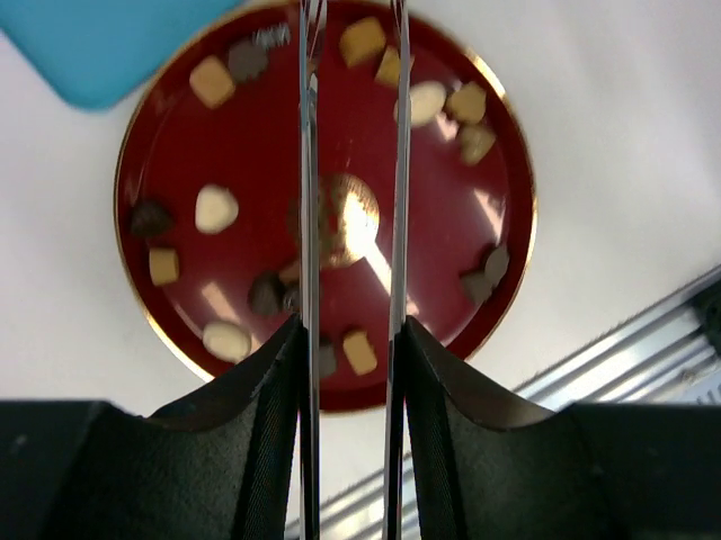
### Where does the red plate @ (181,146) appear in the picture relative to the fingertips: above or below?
above

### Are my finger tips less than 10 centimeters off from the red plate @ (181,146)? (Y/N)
N

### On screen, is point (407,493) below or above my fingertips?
below

